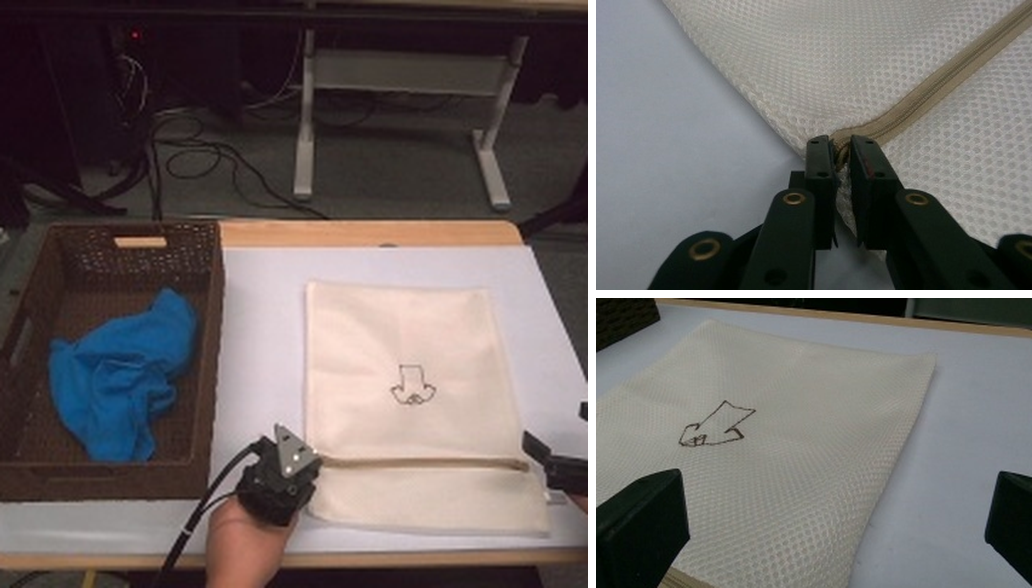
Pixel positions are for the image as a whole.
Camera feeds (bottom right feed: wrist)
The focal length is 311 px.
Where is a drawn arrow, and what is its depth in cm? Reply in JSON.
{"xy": [719, 426], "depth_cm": 27.2}
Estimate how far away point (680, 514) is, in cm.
8.8
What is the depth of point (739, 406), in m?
0.291
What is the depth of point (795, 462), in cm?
23.1
